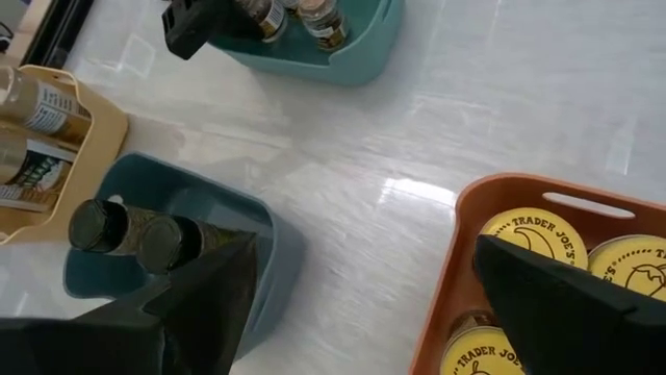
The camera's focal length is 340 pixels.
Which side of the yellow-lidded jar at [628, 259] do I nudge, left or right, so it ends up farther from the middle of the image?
left
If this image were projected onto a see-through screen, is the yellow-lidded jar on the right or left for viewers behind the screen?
left
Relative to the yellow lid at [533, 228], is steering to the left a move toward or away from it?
away from
